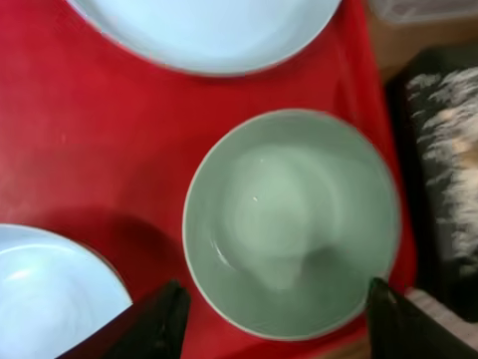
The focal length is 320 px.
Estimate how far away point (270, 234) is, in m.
0.205
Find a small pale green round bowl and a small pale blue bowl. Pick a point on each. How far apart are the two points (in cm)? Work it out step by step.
Small pale green round bowl: at (292, 224), depth ≈ 20.8 cm
Small pale blue bowl: at (27, 298), depth ≈ 16.9 cm
Difference in the image plane ≈ 14.6 cm
Depth difference = 20.8 − 16.9 = 3.9 cm
Straight-line distance = √(difference in the image plane² + depth difference²) = √(14.6² + 3.9²) = 15.1 cm
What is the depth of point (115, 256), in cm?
18.5
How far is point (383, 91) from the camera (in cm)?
23.1
